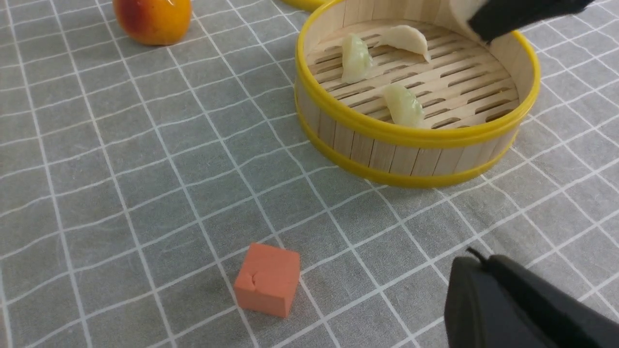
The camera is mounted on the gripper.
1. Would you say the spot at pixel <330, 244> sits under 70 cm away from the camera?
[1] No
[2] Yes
[2]
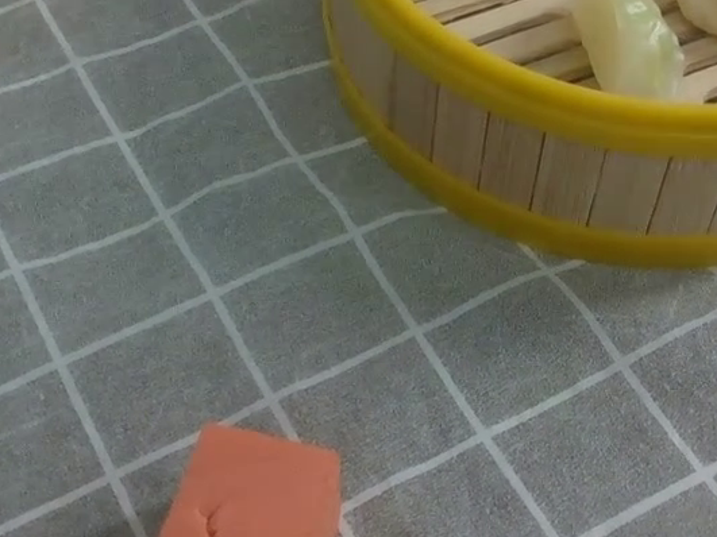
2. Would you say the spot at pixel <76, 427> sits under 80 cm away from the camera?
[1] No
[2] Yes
[2]
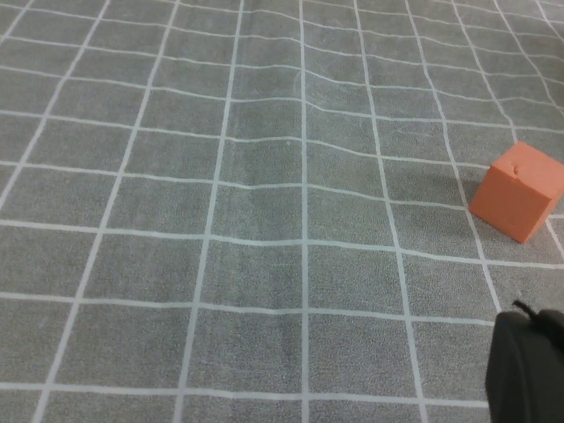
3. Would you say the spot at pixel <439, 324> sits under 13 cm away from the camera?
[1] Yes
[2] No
[2]
